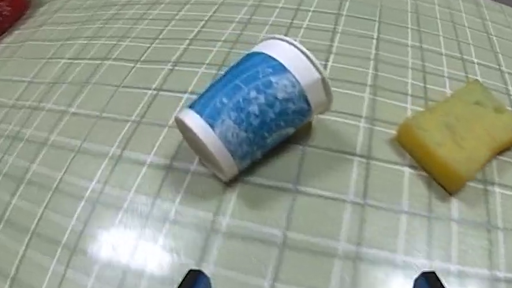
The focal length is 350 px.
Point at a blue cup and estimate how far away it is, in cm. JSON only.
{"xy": [255, 107], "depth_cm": 20.1}
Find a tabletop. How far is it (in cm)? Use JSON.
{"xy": [318, 208], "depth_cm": 22.4}
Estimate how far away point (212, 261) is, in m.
0.202
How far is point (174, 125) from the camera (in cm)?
25.9
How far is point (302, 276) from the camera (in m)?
0.199
